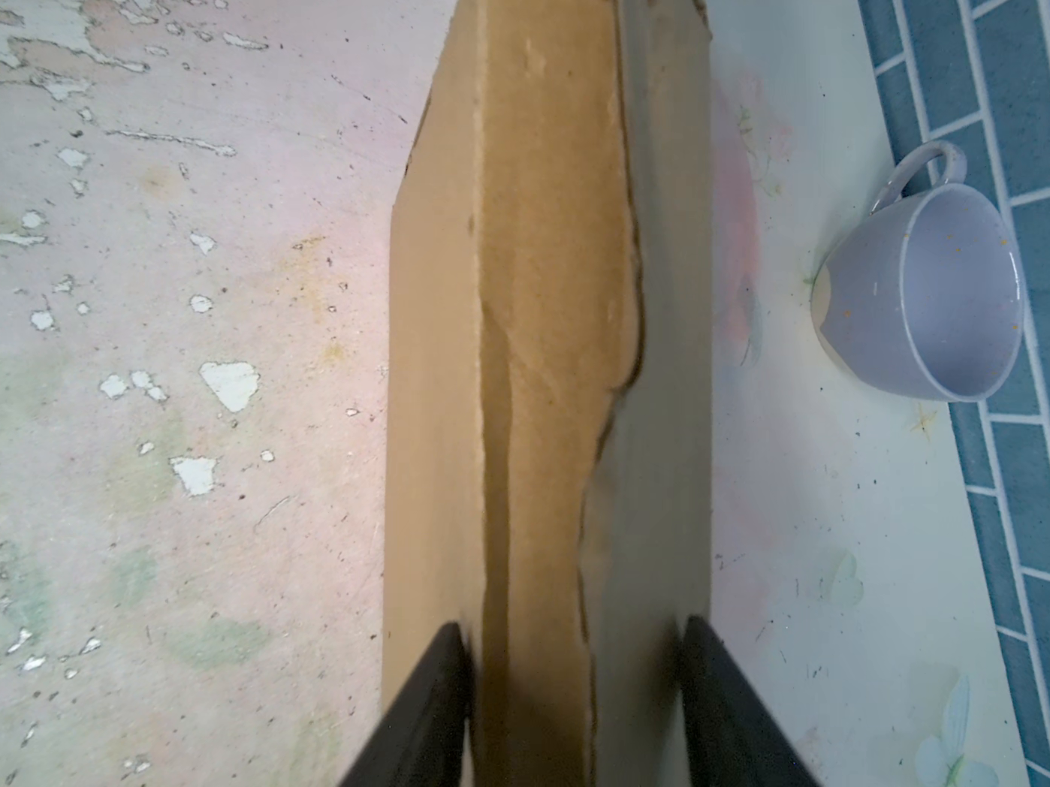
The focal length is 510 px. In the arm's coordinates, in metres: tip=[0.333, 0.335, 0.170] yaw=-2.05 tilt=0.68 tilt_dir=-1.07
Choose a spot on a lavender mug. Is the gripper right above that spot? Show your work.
Lavender mug: pixel (926, 256)
Spot straight below the gripper: (560, 649)
Offset right in the picture ≈ 0.323 m
Offset up in the picture ≈ 0.133 m
Picture right, in the arm's axes = (cos(yaw), sin(yaw)) = (cos(-2.05), sin(-2.05)) = (-0.461, -0.887)
Picture up, in the arm's axes = (-sin(yaw), cos(yaw)) = (0.887, -0.461)
Move = offset right × picture right + offset up × picture up = 0.323 × (-0.461, -0.887) + 0.133 × (0.887, -0.461) = (-0.031, -0.348) m
New position = tip + move = (0.333, 0.335) + (-0.031, -0.348) = (0.302, -0.013) m
Distance to move = √((-0.031)² + (-0.348)²) = 0.349 m
Lined up (within 0.02 m)? 0.349 ≥ 0.02, so no
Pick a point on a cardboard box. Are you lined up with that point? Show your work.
Cardboard box: pixel (550, 319)
Spot straight below the gripper: (560, 649)
Offset right in the picture ≈ -0.008 m
Offset up in the picture ≈ 0.054 m
Picture right, in the arm's axes = (cos(yaw), sin(yaw)) = (cos(-2.05), sin(-2.05)) = (-0.461, -0.887)
Picture up, in the arm's axes = (-sin(yaw), cos(yaw)) = (0.887, -0.461)
Move = offset right × picture right + offset up × picture up = -0.008 × (-0.461, -0.887) + 0.054 × (0.887, -0.461) = (0.052, -0.018) m
New position = tip + move = (0.333, 0.335) + (0.052, -0.018) = (0.385, 0.317) m
Distance to move = √(0.052² + (-0.018)²) = 0.055 m
Lined up (within 0.02 m)? 0.055 ≥ 0.02, so no
